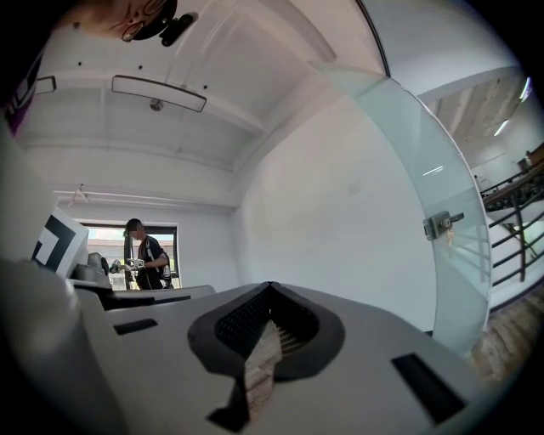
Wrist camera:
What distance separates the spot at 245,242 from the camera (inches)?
Looks like 84.9 inches.

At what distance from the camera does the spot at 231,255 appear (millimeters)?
Depth: 2413 millimeters.

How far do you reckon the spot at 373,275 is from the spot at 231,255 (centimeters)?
It's about 226.8 centimeters.

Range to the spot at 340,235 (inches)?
Somewhere near 42.8 inches.

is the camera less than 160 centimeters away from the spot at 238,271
Nope

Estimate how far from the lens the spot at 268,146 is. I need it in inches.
It's roughly 80.7 inches from the lens.

